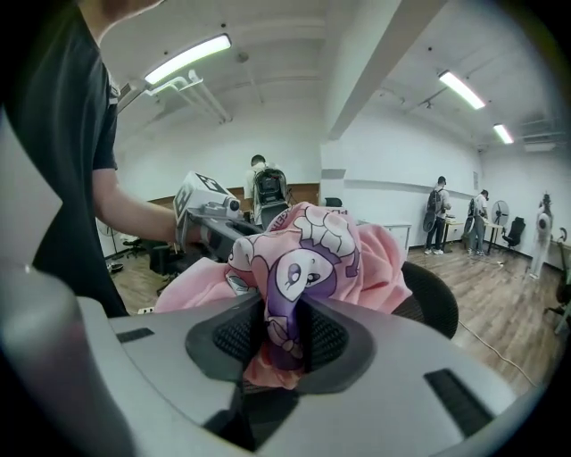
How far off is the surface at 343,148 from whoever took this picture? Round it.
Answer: Around 2.0 m
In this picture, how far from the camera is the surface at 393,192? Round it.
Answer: Around 2.2 m
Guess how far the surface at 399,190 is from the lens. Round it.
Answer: Around 2.2 m
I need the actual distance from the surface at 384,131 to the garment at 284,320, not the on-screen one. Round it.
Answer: Around 3.3 m
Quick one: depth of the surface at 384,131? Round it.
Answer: Around 1.9 m
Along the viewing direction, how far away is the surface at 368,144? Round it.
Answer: Around 2.0 m
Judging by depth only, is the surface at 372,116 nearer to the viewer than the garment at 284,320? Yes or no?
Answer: No
